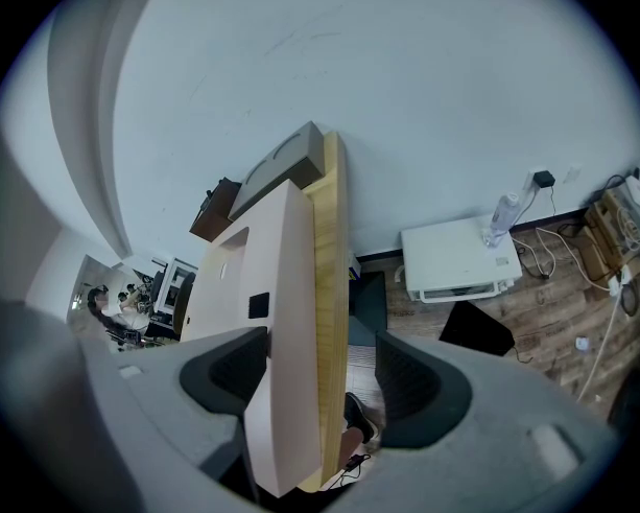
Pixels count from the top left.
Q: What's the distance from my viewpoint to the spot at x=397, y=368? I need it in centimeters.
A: 6.0 cm, roughly.
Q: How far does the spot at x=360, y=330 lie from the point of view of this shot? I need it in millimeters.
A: It's roughly 787 mm from the lens.
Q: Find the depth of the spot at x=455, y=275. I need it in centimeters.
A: Looks like 44.9 cm.
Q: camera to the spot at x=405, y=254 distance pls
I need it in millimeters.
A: The camera is 579 mm from the spot at x=405, y=254.
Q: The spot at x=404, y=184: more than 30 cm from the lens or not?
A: Yes.
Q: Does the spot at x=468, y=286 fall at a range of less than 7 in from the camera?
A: No.
